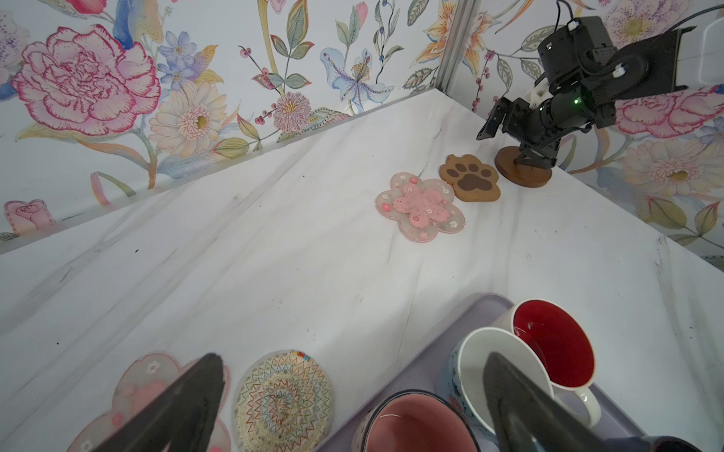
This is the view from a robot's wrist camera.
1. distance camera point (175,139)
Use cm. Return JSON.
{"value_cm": 46.0}
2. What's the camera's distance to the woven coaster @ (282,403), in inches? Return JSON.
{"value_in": 11.8}
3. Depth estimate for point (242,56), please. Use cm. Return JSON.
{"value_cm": 44.8}
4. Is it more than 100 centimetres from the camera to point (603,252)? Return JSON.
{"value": false}
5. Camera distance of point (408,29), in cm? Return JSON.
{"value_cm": 62.0}
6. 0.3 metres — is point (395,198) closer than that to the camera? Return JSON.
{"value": false}
